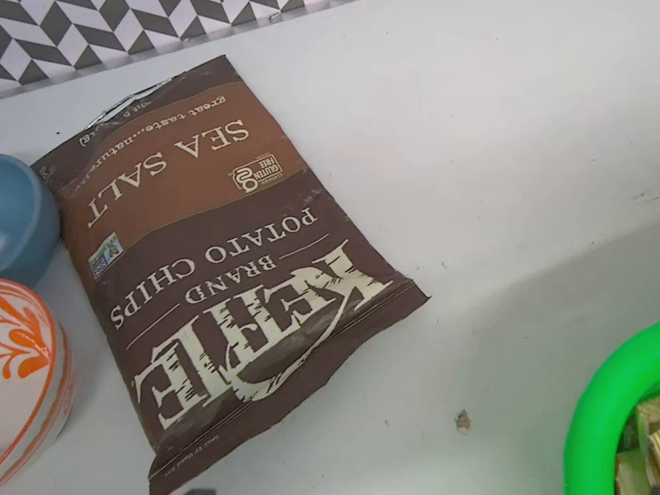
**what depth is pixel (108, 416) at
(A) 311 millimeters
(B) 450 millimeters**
(A)

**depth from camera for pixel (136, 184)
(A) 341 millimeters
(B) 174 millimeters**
(A)

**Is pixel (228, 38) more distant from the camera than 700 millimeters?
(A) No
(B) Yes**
(A)

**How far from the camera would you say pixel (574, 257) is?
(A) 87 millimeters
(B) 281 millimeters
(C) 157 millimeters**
(B)

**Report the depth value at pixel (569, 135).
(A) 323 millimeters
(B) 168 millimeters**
(A)

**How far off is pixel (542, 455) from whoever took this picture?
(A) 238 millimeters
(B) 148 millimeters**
(A)

